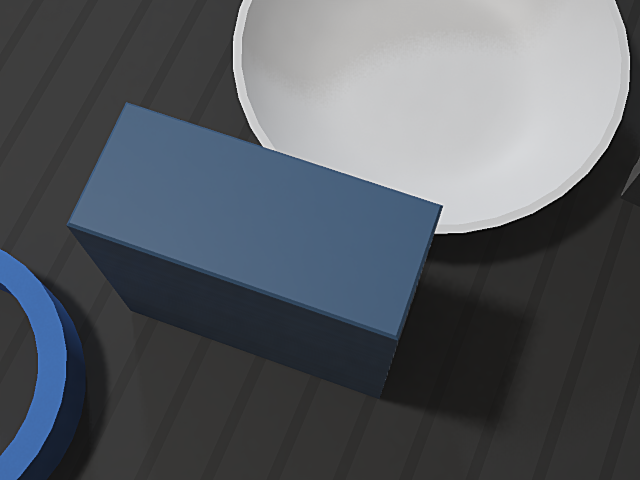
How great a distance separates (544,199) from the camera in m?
0.294

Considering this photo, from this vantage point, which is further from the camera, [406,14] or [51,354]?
[406,14]

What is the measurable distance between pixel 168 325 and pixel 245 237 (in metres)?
0.090

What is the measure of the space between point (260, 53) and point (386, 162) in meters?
0.059

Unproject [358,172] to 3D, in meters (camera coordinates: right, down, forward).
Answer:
(0.014, -0.024, 0.320)

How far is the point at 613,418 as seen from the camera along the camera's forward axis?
11.73 inches

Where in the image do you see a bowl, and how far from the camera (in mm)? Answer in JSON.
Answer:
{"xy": [438, 95], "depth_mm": 334}

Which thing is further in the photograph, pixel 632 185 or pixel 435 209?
pixel 632 185

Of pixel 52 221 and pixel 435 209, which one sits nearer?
pixel 435 209

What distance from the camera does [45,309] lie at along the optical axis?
287 millimetres

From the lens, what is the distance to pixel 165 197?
23.5 centimetres

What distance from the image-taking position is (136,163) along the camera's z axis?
0.238 metres

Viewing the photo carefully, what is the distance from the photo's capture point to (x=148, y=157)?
23.9 centimetres

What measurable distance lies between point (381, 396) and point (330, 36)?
136 mm

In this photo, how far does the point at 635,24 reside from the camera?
13.74 inches

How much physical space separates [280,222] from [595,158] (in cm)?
12.3

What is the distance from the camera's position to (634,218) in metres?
0.322

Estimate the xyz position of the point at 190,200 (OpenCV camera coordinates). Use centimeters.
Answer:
(-3.3, -1.0, 23.5)
